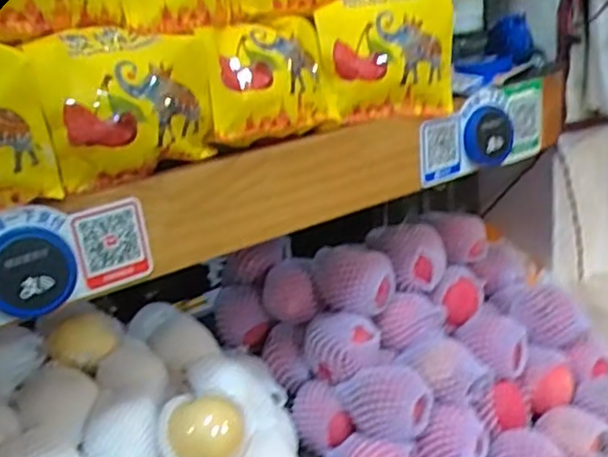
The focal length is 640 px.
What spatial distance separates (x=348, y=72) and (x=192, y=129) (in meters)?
0.196

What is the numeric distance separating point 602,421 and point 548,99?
1.414ft

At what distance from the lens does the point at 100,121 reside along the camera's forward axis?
0.576m

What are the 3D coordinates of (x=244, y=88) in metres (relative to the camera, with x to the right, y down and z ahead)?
(-0.061, -0.144, 0.663)

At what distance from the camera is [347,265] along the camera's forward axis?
873 millimetres

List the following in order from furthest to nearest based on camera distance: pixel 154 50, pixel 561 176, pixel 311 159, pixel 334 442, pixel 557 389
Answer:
pixel 561 176 > pixel 557 389 > pixel 334 442 > pixel 311 159 > pixel 154 50

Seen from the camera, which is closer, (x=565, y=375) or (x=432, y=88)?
(x=432, y=88)

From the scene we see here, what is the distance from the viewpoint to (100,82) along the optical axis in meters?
0.578

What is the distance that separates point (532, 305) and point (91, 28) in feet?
2.235

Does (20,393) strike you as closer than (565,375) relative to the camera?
Yes

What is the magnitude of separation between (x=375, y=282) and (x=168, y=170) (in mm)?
345

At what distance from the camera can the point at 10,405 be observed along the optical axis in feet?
2.387

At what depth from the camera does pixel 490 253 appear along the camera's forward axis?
107.3cm

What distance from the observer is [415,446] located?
0.774 metres

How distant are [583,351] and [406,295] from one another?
0.893 ft

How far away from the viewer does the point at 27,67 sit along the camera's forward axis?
1.831 ft

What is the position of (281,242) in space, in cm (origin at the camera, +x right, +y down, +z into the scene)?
(-3.4, 2.1, 95.2)

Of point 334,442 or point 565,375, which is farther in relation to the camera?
point 565,375

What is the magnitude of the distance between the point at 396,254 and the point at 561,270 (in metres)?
0.409

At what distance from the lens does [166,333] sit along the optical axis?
2.857 ft

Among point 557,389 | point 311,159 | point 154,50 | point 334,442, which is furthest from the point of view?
point 557,389

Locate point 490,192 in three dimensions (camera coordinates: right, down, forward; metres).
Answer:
(0.345, -0.066, 1.191)

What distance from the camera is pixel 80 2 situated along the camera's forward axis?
60.7cm
